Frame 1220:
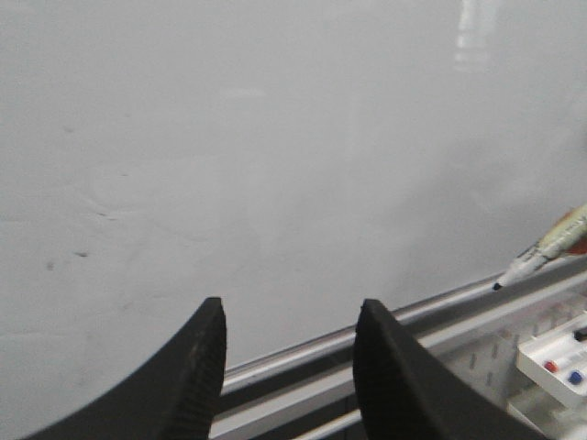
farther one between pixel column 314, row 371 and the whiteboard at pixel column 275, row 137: Pixel column 314, row 371.
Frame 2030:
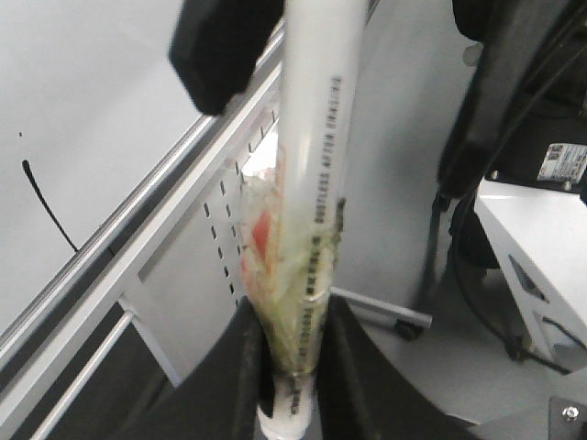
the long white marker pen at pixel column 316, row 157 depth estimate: 8.8 centimetres.
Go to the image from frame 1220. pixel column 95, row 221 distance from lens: 27.0 centimetres.
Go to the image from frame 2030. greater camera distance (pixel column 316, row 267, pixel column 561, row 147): Pixel column 561, row 147.
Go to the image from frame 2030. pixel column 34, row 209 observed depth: 31.6 centimetres.
